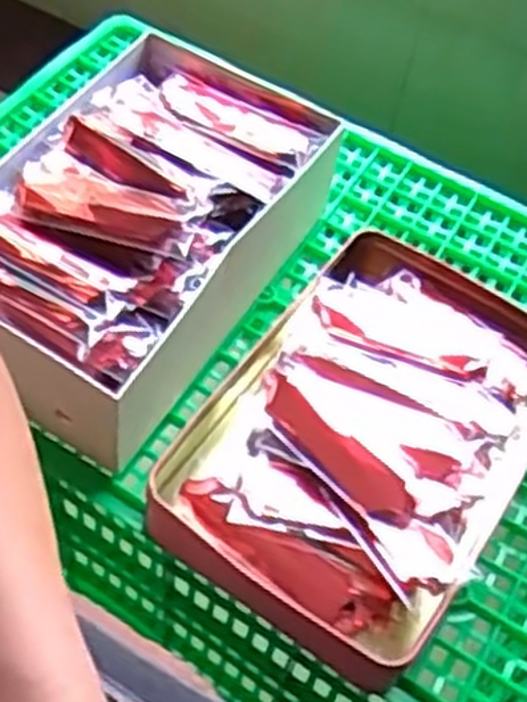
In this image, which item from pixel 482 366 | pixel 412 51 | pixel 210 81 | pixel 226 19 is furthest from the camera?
pixel 226 19

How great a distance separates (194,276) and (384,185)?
0.866 feet

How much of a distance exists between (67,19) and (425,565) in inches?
51.37

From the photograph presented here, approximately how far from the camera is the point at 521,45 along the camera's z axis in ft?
3.917

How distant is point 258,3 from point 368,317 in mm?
802

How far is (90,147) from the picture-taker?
74.1 centimetres

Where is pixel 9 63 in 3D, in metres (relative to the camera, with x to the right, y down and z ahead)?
(-0.477, -0.542, 1.732)

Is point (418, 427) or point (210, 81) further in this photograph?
point (210, 81)

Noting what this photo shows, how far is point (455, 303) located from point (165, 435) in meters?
0.257

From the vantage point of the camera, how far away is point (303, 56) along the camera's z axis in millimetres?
1428

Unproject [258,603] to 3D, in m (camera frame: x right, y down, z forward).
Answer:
(-0.004, 0.160, 0.638)

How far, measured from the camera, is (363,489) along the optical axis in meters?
0.653

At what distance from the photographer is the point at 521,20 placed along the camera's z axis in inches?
45.71

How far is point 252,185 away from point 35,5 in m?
1.109

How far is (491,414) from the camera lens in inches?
28.21

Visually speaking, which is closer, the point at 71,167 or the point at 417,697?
the point at 417,697

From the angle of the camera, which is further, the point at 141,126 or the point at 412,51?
the point at 412,51

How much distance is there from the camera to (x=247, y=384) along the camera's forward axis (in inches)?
29.41

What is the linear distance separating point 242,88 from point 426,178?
20.8 cm

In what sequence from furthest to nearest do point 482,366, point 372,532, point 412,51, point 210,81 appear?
point 412,51
point 210,81
point 482,366
point 372,532

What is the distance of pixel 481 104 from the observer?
130.2cm

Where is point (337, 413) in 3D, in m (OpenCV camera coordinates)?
(0.052, 0.043, 0.694)

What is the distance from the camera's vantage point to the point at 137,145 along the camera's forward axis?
2.409 feet
